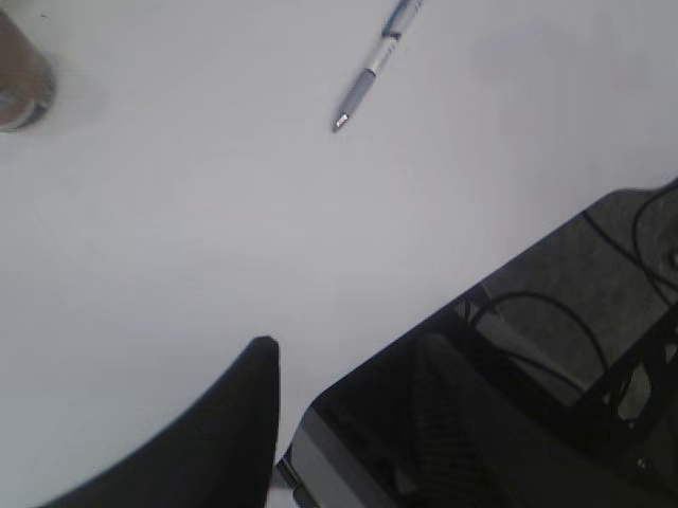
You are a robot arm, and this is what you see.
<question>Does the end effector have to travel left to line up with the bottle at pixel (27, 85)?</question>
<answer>Yes.</answer>
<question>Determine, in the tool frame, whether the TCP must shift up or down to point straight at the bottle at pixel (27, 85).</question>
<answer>Up.</answer>
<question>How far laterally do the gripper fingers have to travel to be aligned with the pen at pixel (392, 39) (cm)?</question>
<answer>3.7 cm right.</answer>
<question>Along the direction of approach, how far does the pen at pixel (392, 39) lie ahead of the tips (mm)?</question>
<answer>340 mm.</answer>
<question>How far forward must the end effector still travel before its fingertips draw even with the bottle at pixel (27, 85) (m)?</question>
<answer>0.236 m.</answer>
